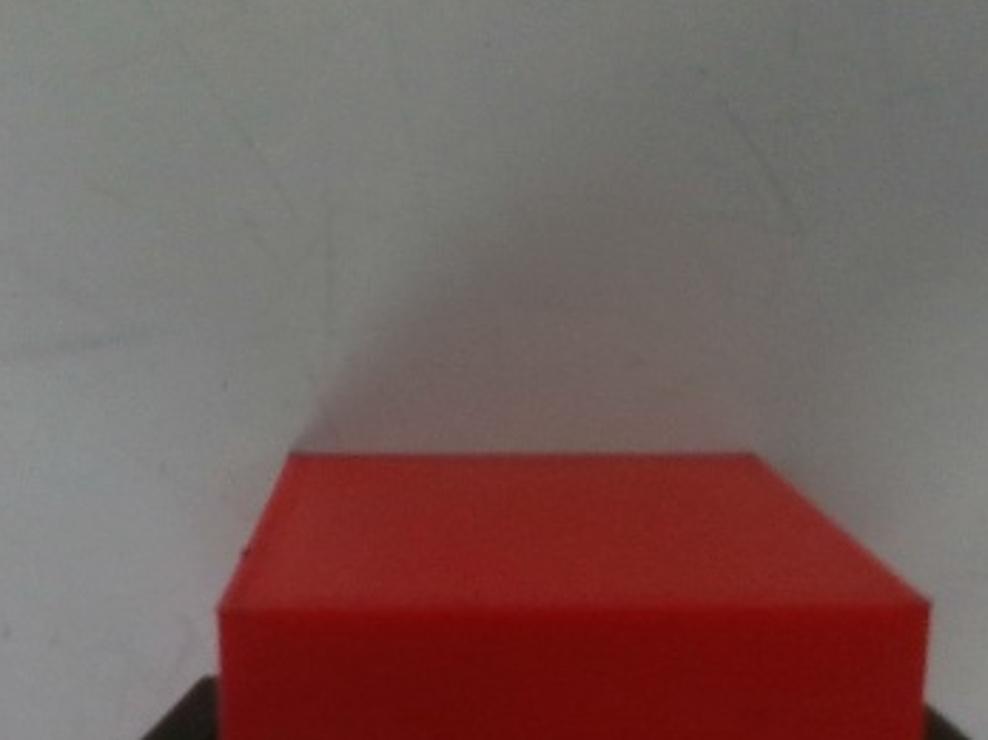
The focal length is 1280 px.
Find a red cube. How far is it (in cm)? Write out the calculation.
Location: (570, 653)
Edge pixels: (220, 708), (921, 708)
Size in the image = 921 - 220 = 701 px
Physical size ≈ 5.1 cm
Distance = focal length * physical size / size in the image = 1280 * 5.1 / 701 = 9.3 cm
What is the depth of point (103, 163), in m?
0.127
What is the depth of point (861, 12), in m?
0.128
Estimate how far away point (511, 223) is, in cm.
13.0
